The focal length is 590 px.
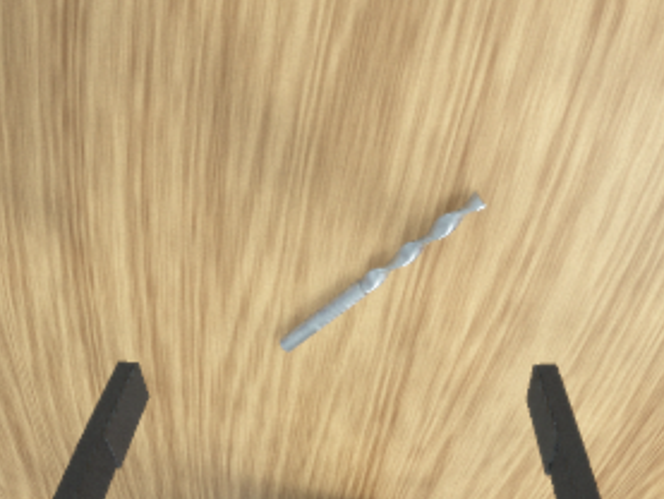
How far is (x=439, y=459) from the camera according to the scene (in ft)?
0.61

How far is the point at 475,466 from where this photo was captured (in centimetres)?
18.6

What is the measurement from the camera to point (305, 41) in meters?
0.12

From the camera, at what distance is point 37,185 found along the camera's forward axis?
14.6 cm

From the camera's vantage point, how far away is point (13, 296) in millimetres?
169

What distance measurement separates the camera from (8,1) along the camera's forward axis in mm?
120

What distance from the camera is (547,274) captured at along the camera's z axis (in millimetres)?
143

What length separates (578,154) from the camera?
0.412 feet
